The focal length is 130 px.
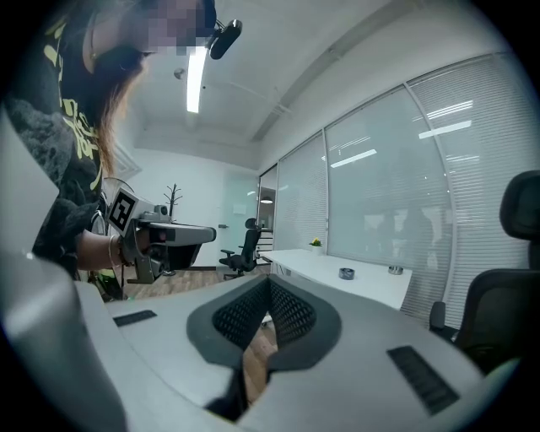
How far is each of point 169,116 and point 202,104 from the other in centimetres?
91.5

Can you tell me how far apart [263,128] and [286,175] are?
5.646 feet

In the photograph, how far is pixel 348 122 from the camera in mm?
1082

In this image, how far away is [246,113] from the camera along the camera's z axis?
2.375 m

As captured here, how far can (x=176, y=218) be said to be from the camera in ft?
7.131

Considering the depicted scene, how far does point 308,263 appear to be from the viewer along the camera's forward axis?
0.896 meters

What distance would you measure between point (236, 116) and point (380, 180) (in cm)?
301.5

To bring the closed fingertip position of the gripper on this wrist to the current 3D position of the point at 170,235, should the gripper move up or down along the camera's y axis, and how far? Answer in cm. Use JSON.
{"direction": "up", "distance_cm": 2.3}

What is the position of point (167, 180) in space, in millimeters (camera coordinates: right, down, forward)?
(-2129, -669, 2149)

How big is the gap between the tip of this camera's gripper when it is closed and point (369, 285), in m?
0.687

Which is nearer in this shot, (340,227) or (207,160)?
(340,227)

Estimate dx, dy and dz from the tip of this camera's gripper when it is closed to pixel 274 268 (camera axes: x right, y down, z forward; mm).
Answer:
(72, 910, 1957)

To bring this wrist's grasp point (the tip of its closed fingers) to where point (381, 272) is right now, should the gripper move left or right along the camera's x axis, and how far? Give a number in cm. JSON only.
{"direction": "right", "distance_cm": 72.5}

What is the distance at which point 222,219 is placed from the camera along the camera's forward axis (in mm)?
2594

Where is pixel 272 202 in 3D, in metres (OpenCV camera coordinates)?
(0.028, -0.233, 2.798)

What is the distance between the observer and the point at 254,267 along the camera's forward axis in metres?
1.923

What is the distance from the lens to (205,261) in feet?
7.764

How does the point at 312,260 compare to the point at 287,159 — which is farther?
the point at 287,159

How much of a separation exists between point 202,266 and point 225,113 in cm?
333.4

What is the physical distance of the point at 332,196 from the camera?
4.136 ft

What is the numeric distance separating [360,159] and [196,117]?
3249 mm

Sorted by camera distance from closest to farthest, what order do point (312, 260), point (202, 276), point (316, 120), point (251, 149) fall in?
point (312, 260) → point (316, 120) → point (202, 276) → point (251, 149)

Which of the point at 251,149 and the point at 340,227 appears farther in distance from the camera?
the point at 251,149

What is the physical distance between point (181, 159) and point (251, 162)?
1621mm

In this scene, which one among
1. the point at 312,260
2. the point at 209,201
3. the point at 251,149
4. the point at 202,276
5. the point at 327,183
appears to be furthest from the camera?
the point at 251,149

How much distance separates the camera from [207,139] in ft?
8.543

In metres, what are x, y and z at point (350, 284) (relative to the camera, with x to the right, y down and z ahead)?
(0.391, 0.355, 0.513)
